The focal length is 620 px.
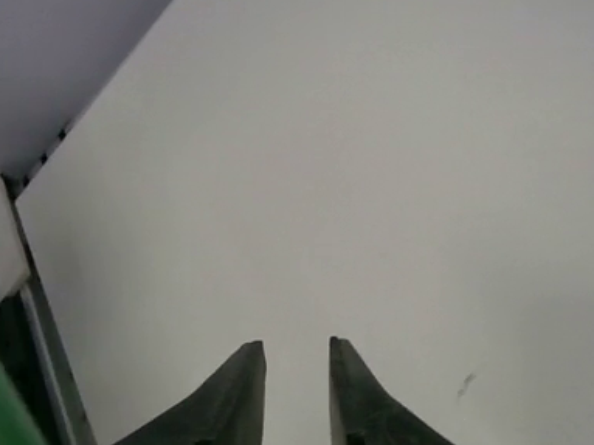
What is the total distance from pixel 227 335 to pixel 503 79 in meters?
0.19

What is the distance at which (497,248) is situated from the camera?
25.4 centimetres

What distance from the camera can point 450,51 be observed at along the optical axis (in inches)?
12.62

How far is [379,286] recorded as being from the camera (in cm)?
28.3

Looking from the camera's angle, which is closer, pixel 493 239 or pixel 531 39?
pixel 493 239

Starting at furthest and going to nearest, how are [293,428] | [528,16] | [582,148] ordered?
[528,16] → [293,428] → [582,148]

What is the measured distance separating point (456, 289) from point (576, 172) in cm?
6.8

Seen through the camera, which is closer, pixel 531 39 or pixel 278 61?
pixel 531 39

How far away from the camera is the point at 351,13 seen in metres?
0.39

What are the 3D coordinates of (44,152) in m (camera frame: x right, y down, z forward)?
(-0.256, -0.070, 0.636)

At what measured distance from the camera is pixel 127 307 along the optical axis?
1.287 feet

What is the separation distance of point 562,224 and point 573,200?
0.035 feet

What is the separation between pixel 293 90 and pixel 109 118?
0.20 metres

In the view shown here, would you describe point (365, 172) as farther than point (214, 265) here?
No

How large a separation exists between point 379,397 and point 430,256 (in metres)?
0.18

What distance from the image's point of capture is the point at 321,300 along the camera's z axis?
11.77 inches

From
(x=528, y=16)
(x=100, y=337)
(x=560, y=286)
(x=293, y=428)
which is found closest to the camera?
(x=560, y=286)

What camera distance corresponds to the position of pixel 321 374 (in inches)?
11.00

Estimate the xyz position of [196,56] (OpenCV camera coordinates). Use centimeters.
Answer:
(-7.6, -12.4, 47.7)

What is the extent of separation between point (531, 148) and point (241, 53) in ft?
0.79

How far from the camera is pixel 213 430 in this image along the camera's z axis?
0.09 meters

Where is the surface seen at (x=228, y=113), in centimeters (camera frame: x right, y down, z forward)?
(-4.5, -7.1, 41.7)

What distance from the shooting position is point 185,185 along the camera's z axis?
412 mm
